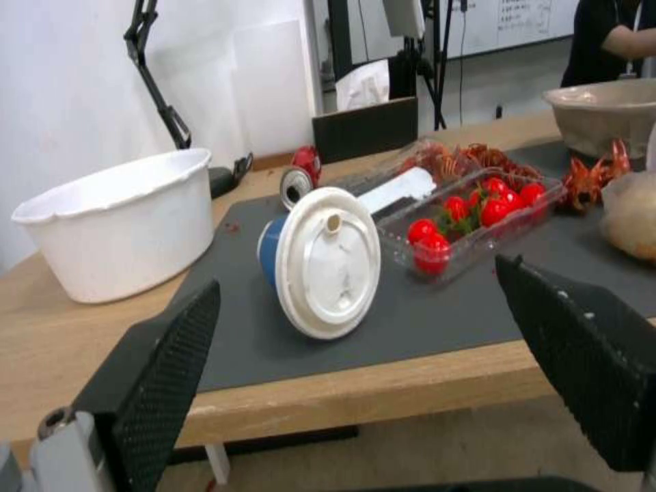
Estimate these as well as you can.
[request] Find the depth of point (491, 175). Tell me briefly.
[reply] The depth is 42.8 cm.
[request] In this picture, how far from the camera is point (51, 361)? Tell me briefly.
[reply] Somewhere near 31.5 cm.
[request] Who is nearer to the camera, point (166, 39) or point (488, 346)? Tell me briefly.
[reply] Point (488, 346), I think.
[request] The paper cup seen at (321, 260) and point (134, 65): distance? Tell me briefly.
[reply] 76.0 cm
